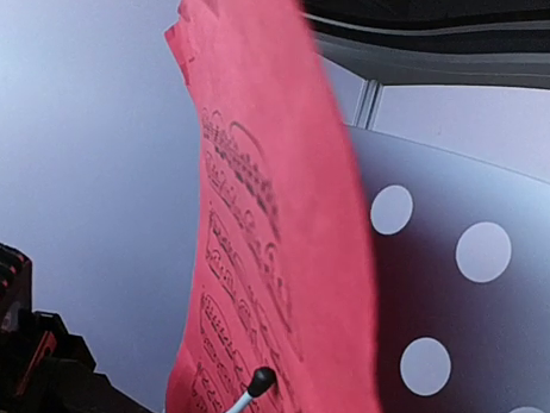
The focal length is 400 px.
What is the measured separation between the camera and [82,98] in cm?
55.8

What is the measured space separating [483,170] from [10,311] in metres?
0.157

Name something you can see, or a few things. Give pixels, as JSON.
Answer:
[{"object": "sheet", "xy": [274, 250]}]

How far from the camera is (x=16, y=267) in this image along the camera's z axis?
4.00 inches

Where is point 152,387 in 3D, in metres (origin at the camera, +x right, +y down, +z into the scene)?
(-0.242, 0.348, 0.710)

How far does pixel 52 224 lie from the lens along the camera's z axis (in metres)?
0.571

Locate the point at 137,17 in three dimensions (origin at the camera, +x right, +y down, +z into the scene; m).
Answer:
(-0.218, -0.302, 0.571)

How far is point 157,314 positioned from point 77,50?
1.535ft

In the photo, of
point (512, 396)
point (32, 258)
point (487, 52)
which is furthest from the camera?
point (487, 52)

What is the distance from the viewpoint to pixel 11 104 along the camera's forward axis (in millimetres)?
504

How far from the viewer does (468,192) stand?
0.406 ft

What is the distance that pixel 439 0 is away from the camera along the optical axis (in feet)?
8.589

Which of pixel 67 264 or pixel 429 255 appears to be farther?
pixel 67 264

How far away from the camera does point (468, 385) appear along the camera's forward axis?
109 millimetres

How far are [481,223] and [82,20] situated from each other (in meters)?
0.621

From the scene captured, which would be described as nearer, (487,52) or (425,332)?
(425,332)

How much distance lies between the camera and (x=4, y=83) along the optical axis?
1.612 feet

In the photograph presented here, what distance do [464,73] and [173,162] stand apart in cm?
249.7
